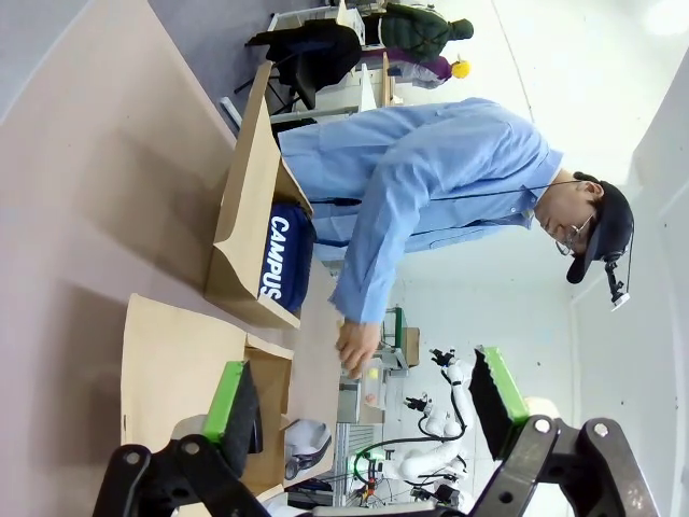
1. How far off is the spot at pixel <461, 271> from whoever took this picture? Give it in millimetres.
3689 millimetres.
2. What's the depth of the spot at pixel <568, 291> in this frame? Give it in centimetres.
343.3 centimetres.
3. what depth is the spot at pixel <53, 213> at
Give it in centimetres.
28.6 centimetres.
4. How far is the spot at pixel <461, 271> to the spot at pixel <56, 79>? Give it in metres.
3.709 metres.
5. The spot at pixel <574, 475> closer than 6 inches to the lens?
Yes.
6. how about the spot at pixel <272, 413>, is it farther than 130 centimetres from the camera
No.
